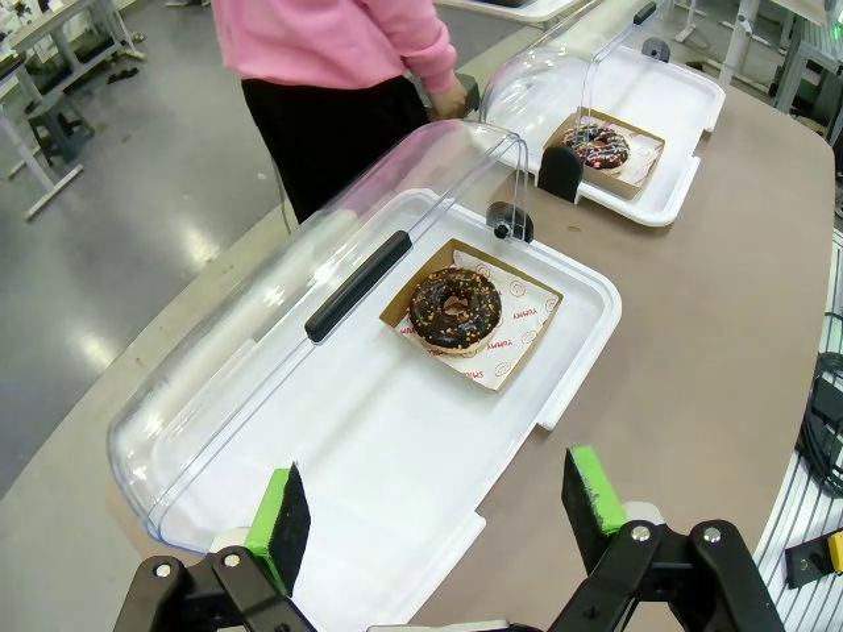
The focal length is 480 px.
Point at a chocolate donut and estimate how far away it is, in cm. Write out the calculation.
Pixel: (455, 306)
Edges: (415, 290), (493, 329)
Size in the image = √((493 − 415)² + (329 − 290)²) = 87 px
Physical size ≈ 8.9 cm
Depth = focal length × physical size / size in the image = 480 × 8.9 / 87 = 49.1 cm
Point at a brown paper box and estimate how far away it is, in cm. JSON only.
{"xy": [596, 177], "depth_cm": 56.5}
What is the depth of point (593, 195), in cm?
54.8
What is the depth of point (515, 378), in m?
0.459
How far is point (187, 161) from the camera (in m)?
2.253
